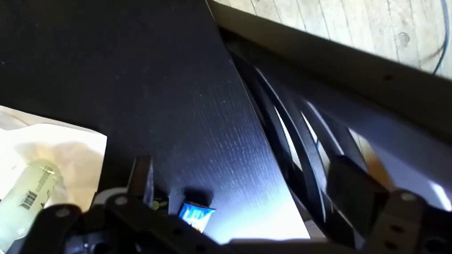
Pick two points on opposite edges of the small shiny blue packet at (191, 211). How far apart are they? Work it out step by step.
Actual size ~ 4.6 cm
Edges: (182, 206), (208, 221)
Size in pixels = sqrt((208 - 182)**2 + (221 - 206)**2) = 30 px
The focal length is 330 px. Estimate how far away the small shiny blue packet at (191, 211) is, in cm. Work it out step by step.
Depth = focal length * actual size / size in pixels = 330 * 4.6 / 30 = 50.6 cm
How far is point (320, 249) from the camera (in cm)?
9.4
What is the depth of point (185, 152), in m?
0.449
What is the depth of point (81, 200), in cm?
48.4
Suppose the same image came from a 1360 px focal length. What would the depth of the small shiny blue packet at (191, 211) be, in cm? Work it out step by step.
Depth = focal length * actual size / size in pixels = 1360 * 4.6 / 30 = 208.5 cm
